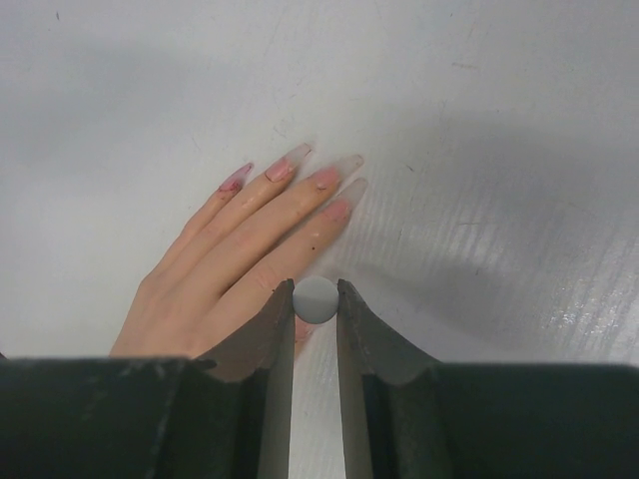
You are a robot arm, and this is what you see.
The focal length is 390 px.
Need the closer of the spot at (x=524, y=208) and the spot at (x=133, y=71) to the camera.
The spot at (x=524, y=208) is nearer.
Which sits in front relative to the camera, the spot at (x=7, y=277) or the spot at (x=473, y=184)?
The spot at (x=473, y=184), I think.
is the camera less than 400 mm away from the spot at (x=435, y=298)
Yes
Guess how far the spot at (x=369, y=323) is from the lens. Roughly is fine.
Estimated at 100 mm.
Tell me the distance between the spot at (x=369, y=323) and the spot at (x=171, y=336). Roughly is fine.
Just about 108 mm.
